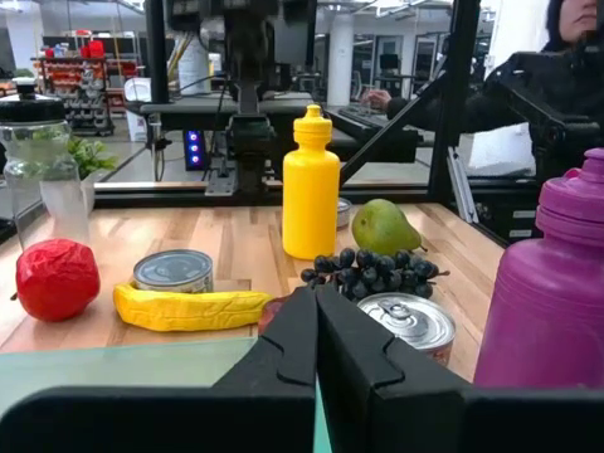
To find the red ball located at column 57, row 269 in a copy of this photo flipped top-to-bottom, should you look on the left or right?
left

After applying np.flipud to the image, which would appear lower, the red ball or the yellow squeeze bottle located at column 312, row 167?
the yellow squeeze bottle

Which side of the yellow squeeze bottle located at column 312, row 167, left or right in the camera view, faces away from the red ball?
right

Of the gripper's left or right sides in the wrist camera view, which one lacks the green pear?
left

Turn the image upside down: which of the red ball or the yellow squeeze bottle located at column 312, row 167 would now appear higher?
the red ball

